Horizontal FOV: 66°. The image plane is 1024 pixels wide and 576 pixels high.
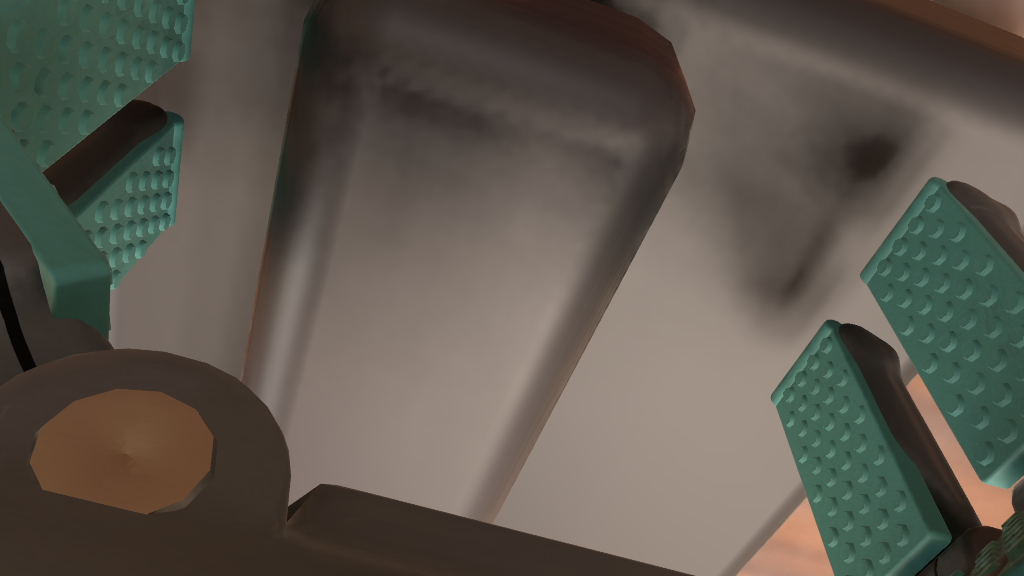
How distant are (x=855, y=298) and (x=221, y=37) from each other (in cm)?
12.5

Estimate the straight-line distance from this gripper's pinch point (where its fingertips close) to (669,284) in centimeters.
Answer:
3.9

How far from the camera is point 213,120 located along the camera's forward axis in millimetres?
137

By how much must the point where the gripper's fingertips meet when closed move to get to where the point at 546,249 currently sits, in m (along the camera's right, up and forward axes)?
(0.001, -0.009, -0.020)

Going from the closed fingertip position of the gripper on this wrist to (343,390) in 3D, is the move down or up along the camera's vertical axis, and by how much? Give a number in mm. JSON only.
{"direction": "down", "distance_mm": 31}

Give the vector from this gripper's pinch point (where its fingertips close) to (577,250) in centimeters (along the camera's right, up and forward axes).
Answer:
(0.5, -1.0, -2.0)

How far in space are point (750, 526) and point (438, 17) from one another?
154 millimetres

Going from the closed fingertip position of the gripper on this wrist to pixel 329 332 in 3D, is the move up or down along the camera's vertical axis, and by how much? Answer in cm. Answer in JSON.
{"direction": "down", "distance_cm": 2.2}

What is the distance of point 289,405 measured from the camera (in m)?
0.129

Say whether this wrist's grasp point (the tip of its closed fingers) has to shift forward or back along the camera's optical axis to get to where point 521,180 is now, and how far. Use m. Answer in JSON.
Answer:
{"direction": "back", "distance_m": 0.026}

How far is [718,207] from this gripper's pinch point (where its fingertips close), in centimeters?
3.7

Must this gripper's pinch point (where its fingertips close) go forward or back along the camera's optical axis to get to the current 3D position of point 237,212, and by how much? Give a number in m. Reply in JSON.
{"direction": "forward", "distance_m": 0.020}

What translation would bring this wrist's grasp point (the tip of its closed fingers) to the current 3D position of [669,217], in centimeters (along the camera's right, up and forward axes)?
(2.5, -0.2, 1.6)

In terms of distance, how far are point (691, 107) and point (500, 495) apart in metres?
0.079

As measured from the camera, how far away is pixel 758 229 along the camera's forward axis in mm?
145

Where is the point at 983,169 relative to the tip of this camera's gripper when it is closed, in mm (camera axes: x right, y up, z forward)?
(78, 6, 7)

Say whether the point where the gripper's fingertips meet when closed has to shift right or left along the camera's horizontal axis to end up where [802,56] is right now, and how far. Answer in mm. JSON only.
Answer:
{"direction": "right", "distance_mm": 43}

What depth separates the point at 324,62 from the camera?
0.316ft

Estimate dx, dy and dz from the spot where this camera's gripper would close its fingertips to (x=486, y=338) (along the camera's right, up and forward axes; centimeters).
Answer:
(-0.8, -2.2, -1.0)

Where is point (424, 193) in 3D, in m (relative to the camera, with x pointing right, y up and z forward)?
(-0.012, 0.012, 0.104)
